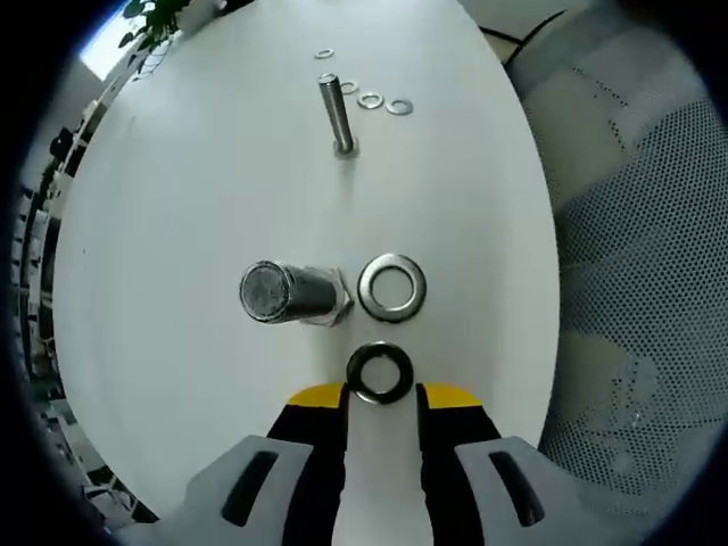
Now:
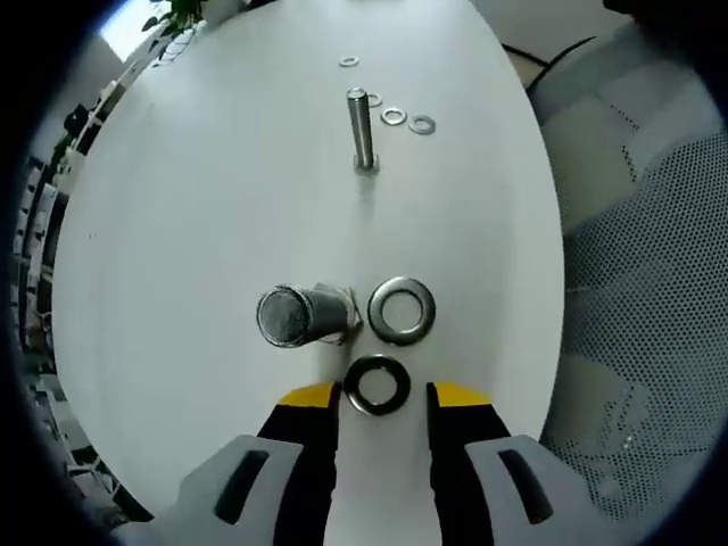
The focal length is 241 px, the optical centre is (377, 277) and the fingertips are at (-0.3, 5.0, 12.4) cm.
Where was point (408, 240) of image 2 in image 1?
[393, 218]
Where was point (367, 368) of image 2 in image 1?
[369, 356]
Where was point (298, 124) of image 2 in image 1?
[278, 118]
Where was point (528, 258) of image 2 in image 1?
[518, 234]
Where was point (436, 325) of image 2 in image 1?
[428, 300]
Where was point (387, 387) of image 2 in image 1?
[390, 375]
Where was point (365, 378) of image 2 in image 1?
[368, 366]
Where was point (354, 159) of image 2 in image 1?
[334, 145]
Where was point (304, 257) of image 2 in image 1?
[291, 243]
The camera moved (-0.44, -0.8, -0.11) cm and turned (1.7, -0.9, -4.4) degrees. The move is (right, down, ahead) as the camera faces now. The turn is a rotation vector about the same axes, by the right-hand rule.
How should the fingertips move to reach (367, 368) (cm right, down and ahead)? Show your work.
In image 1: (369, 356)
Lens distortion: too large to triangulate
Estimated depth ≈ 12.9 cm
Right of the camera ≈ -0.6 cm
Down from the camera ≈ 5.1 cm
From the fingertips = (right, down, depth) - fingertips = (-0.6, 5.1, 12.9) - (-0.3, 5.0, 12.4) = (-0.3, 0.1, 0.5) cm
If I closed now, would that point be between the fingertips? yes
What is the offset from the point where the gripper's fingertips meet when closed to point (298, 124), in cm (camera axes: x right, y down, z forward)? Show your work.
In image 1: (278, 118)
Lens distortion: too large to triangulate
Estimated depth ≈ 15.9 cm
Right of the camera ≈ -6.4 cm
Down from the camera ≈ -12.4 cm
From the fingertips = (right, down, depth) - fingertips = (-6.4, -12.4, 15.9) - (-0.3, 5.0, 12.4) = (-6.1, -17.4, 3.5) cm
If I closed now, would that point be between the fingertips? no
